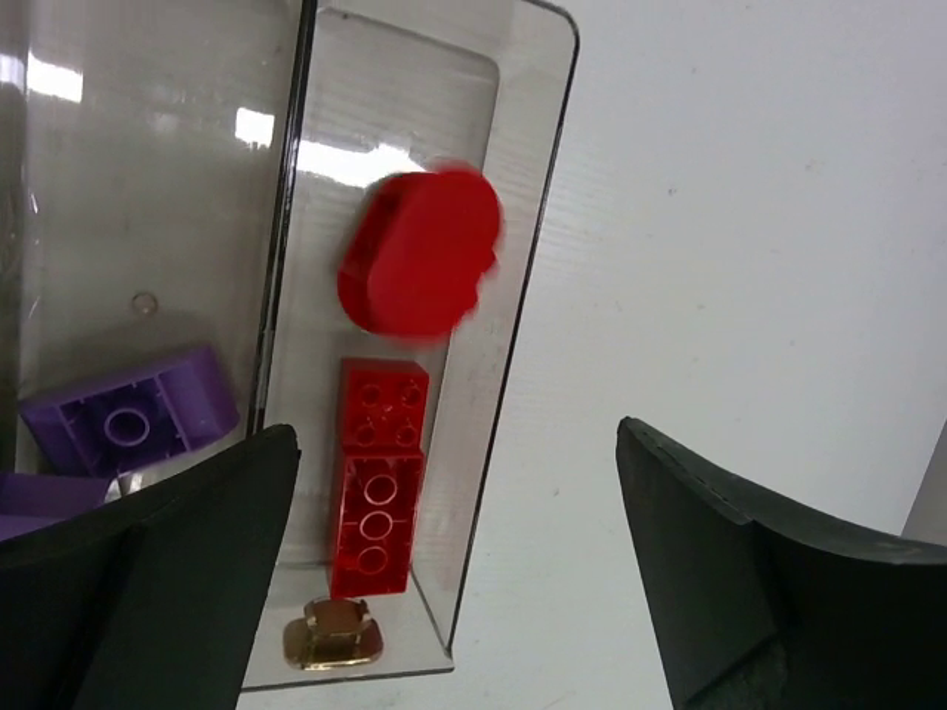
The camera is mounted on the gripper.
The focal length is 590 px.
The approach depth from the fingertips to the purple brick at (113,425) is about twenty-six millimetres.
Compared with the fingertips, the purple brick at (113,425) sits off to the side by one hundred fifteen millimetres to the left.
